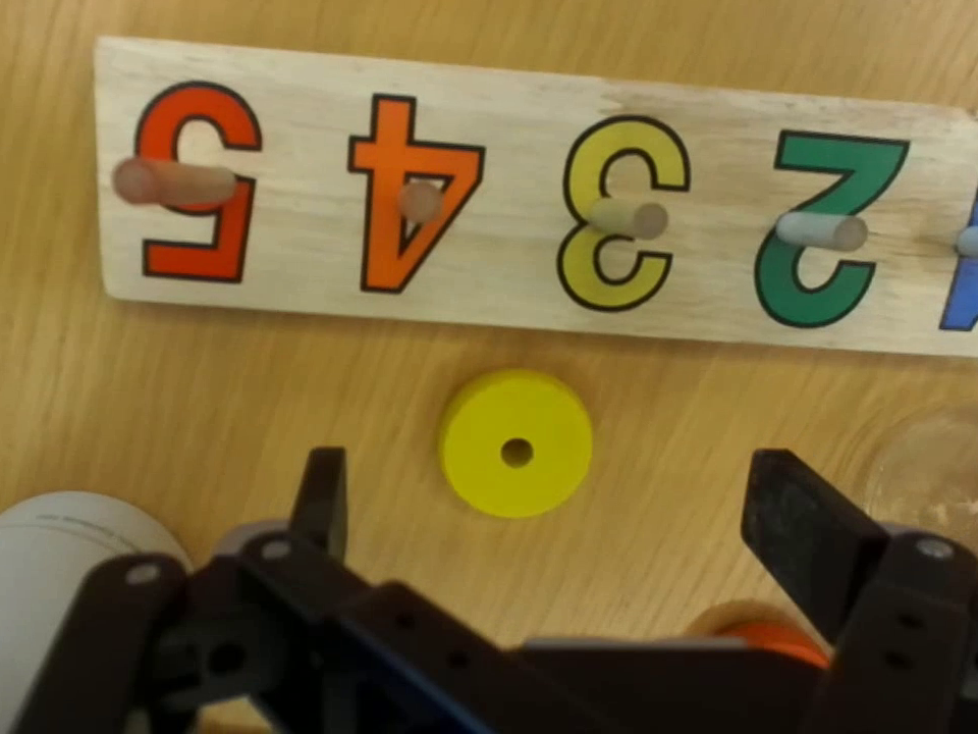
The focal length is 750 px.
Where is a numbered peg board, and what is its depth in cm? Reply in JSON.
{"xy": [330, 128], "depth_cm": 15.5}
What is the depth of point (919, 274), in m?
0.167
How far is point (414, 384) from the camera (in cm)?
18.2
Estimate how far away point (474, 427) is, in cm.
17.6
